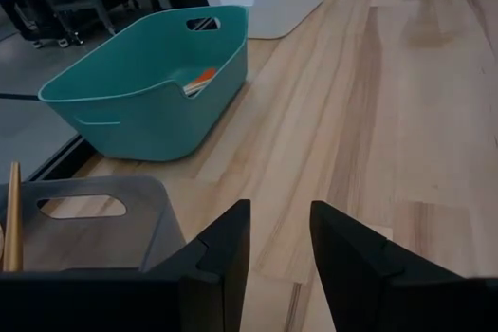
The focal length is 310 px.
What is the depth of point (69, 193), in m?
0.165
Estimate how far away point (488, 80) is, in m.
0.297
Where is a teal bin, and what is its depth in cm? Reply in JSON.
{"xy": [143, 113], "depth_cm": 24.0}
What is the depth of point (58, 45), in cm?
338.9
